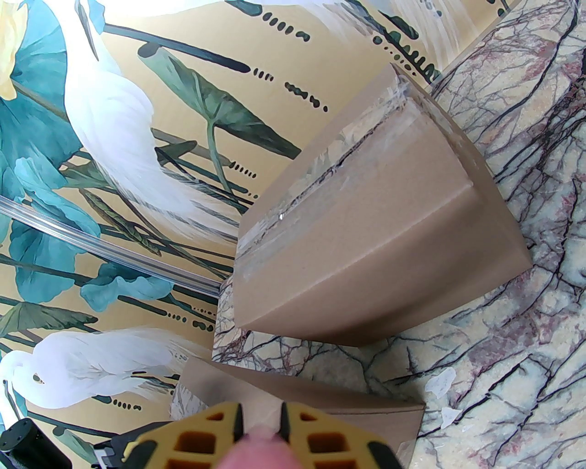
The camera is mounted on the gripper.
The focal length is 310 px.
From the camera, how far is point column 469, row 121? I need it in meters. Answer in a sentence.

From where the picture was taken, point column 469, row 121 is about 0.284 m away.

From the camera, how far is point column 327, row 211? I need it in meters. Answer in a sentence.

From where the picture was taken, point column 327, row 211 is about 0.196 m away.

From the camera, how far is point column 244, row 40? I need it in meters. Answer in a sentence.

From where the picture was taken, point column 244, row 40 is about 0.368 m away.

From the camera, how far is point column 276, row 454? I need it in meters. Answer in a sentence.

From where the picture was taken, point column 276, row 454 is about 0.059 m away.

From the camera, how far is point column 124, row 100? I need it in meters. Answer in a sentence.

From where the picture was taken, point column 124, row 100 is about 0.447 m away.

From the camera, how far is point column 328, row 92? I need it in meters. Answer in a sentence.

From where the picture was taken, point column 328, row 92 is about 0.428 m away.

